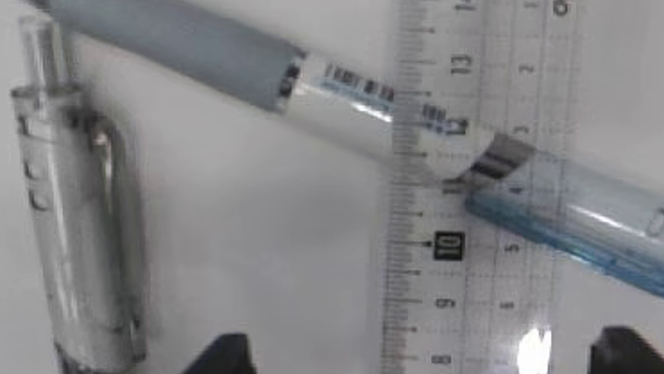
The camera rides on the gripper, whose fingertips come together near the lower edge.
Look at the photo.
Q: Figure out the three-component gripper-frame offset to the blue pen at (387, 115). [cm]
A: 0.4 centimetres left, then 2.1 centimetres up, then 3.8 centimetres forward
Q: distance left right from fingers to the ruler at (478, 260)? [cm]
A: 1.2 centimetres right
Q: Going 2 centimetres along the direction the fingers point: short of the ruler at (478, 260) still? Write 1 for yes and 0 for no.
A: 1
